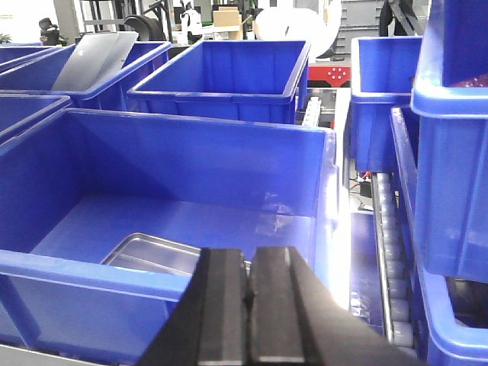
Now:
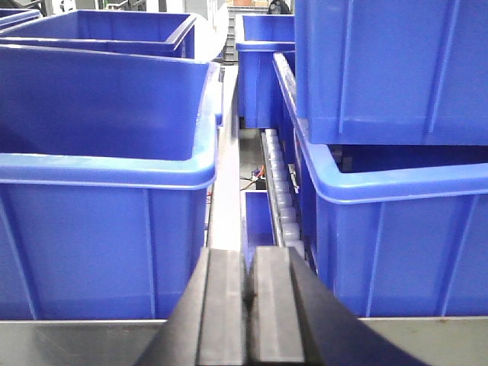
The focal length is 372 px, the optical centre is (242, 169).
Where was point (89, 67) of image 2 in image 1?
[218, 133]
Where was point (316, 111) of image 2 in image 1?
[435, 248]
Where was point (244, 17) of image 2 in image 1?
[360, 42]
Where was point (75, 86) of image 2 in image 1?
[205, 148]
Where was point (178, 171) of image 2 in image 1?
hidden
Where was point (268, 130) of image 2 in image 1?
[379, 175]
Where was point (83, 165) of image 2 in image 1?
hidden
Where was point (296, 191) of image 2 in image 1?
[407, 260]
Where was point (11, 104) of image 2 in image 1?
[154, 160]
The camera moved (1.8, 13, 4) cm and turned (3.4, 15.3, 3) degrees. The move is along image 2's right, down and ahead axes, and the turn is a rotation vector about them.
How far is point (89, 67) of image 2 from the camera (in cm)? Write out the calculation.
Same point in image 1: (218, 133)
Lens distortion: small
With the camera's turn undone = (218, 133) rotated by (-3.4, -15.3, -3) degrees = (113, 158)
Disparity in y = 158 - 67 = 91 px
Pixels from centre = 158 - 169 = -11 px
Depth = (focal length * move down - pixels from centre * move ahead) / disparity = (372 * 13 - (-11) * 4) / 91 = (4836 - (-44)) / 91 = 4880 / 91 = 53.6 cm
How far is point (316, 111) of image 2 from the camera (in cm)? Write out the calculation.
Same point in image 1: (435, 248)
Lens distortion: small
With the camera's turn undone = (435, 248) rotated by (-3.4, -15.3, -3) degrees = (327, 256)
Disparity in y = 256 - 111 = 145 px
Pixels from centre = 256 - 169 = 87 px
Depth = (focal length * move down - pixels from centre * move ahead) / disparity = (372 * 13 - 87 * 4) / 145 = (4836 - 348) / 145 = 4488 / 145 = 31.0 cm
